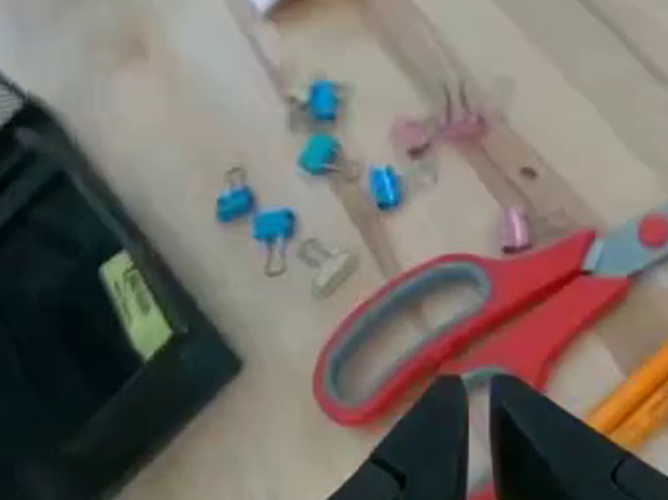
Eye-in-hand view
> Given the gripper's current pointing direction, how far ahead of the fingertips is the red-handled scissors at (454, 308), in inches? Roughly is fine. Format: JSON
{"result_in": 4}
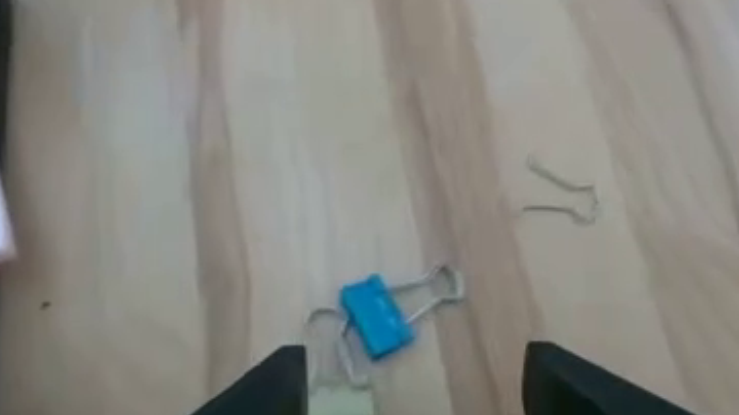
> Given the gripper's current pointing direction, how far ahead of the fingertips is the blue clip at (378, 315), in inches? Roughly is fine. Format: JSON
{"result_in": 1}
